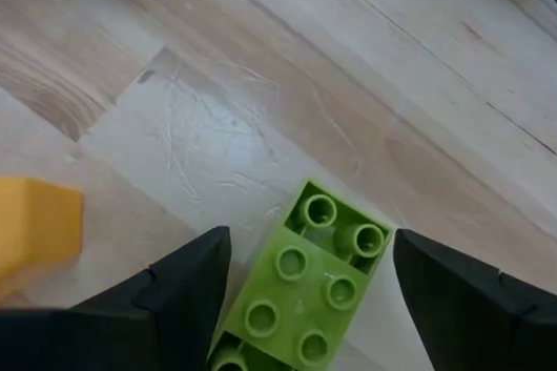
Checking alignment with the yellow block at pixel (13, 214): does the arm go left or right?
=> Easy: left.
